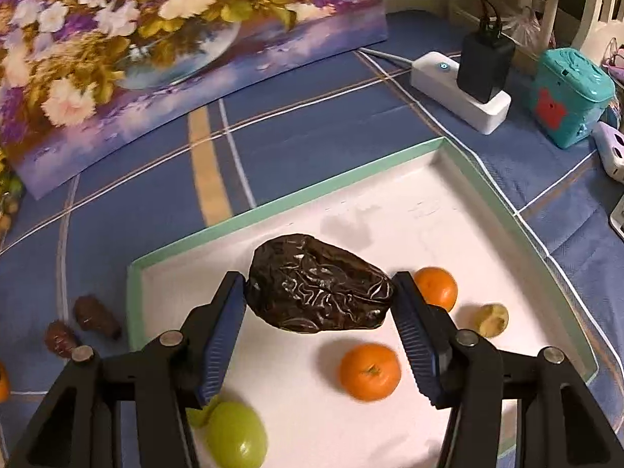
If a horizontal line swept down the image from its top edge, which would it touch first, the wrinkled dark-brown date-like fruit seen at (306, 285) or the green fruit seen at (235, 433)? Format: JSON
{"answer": "the wrinkled dark-brown date-like fruit"}

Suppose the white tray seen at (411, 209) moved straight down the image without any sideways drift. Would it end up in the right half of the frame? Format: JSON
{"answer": "yes"}

